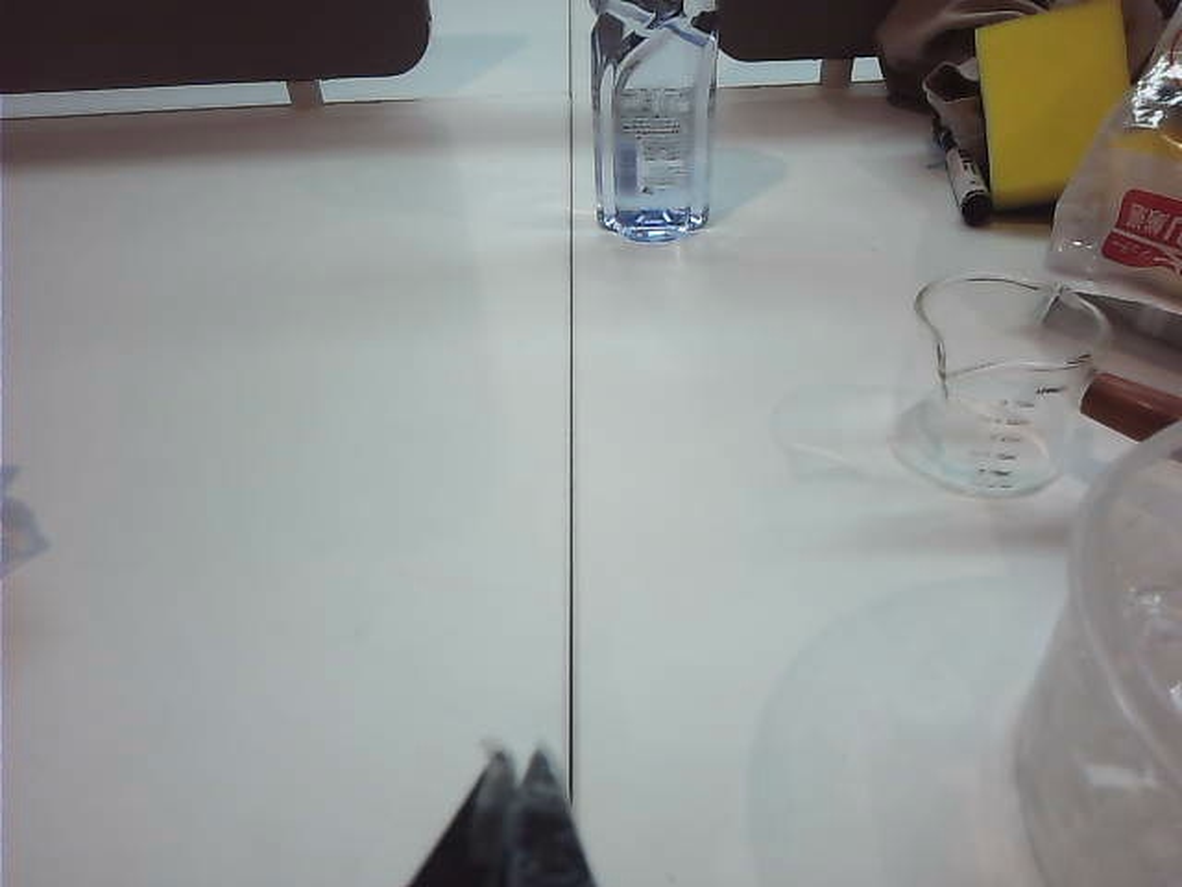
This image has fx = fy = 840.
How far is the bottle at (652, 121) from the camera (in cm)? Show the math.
Actual size ≈ 5.9 cm
Edges: (595, 121), (711, 121)
Size in the image = 711 − 595 = 116 px
Depth = focal length × actual size / size in the image = 840 × 5.9 / 116 = 42.7 cm
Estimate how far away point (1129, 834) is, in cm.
17.2
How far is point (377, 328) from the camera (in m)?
0.39
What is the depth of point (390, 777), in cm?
21.4
